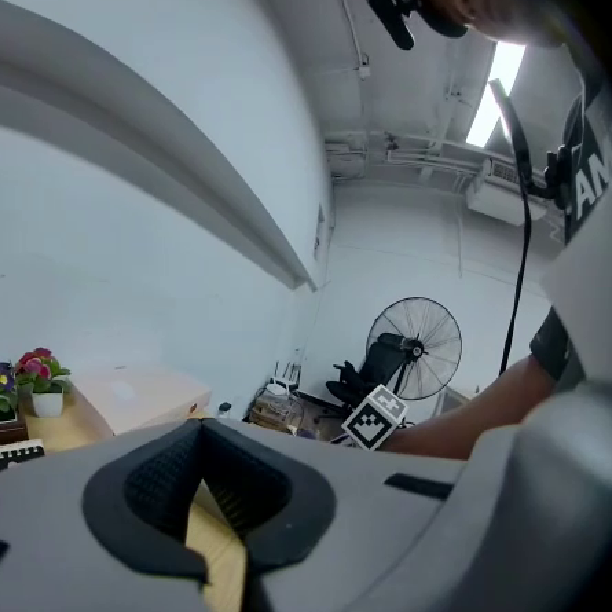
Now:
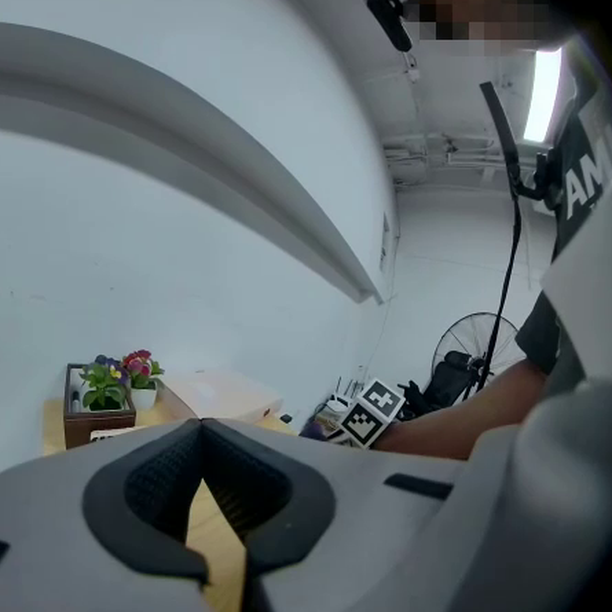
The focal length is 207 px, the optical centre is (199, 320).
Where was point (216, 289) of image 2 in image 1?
[133, 274]
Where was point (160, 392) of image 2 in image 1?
[69, 395]
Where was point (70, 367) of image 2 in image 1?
out of view
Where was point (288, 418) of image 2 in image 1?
[227, 406]
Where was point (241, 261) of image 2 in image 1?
[163, 244]
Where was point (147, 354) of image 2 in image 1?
[47, 352]
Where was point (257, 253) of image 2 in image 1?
[182, 236]
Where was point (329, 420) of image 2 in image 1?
[269, 403]
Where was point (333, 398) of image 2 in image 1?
[272, 381]
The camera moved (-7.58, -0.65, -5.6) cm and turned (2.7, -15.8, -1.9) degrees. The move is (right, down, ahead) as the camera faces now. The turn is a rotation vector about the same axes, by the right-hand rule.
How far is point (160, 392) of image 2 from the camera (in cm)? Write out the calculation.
Same point in image 1: (69, 395)
Lens distortion: too large to triangulate
Estimated depth ≈ 56.0 cm
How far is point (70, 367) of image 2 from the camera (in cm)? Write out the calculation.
Same point in image 1: out of view, so can't triangulate
Estimated depth ≈ 43.5 cm
